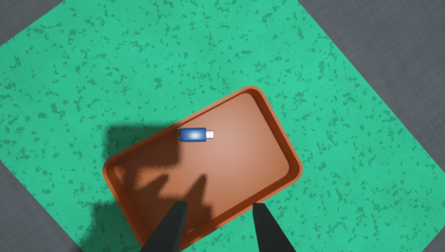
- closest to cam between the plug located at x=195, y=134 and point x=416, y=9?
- I'd say the plug located at x=195, y=134.
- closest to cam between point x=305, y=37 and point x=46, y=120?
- I'd say point x=46, y=120.
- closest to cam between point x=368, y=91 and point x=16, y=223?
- I'd say point x=16, y=223.
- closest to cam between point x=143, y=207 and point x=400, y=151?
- I'd say point x=143, y=207.
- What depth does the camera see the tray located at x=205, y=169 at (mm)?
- 249 mm or so.
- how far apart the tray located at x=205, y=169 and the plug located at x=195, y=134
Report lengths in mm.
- Somewhere around 36 mm.
